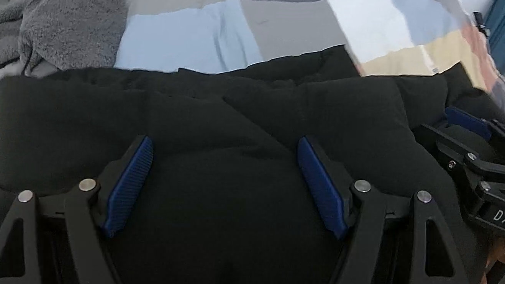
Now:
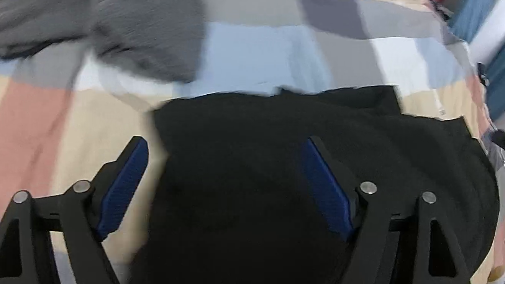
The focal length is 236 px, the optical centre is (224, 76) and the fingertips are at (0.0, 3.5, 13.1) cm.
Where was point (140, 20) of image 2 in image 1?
[53, 28]
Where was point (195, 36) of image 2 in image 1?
[109, 33]
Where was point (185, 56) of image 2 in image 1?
[97, 55]
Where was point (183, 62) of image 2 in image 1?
[95, 60]
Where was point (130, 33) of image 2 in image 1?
[44, 43]
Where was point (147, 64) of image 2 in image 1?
[62, 69]
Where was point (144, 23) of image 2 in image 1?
[57, 30]
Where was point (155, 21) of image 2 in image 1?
[67, 26]
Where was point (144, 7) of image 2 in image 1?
[57, 15]
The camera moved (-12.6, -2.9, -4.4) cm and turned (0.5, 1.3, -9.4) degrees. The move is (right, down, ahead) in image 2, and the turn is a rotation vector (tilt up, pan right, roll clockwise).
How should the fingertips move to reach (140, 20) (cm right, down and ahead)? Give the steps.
In image 1: (53, 28)
Lens distortion: too large to triangulate
Estimated depth ~ 31.5 cm
Right of the camera ~ -11.9 cm
Down from the camera ~ -8.0 cm
Offset = (right, down, depth) - fingertips = (-11.9, -8.0, 31.5) - (0.0, 3.5, 13.1) = (-11.9, -11.5, 18.4) cm
If I closed now, would that point be between the fingertips? no
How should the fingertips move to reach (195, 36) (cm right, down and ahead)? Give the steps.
In image 1: (109, 33)
Lens distortion: too large to triangulate
Estimated depth ~ 36.9 cm
Right of the camera = (x - centre x) * depth / focal length = (195 - 224) * 36.9 / 236 = -4.5 cm
Down from the camera = (y - centre y) * depth / focal length = (36 - 76) * 36.9 / 236 = -6.3 cm
Offset = (right, down, depth) - fingertips = (-4.5, -6.3, 36.9) - (0.0, 3.5, 13.1) = (-4.5, -9.8, 23.8) cm
If I closed now, would that point be between the fingertips? no
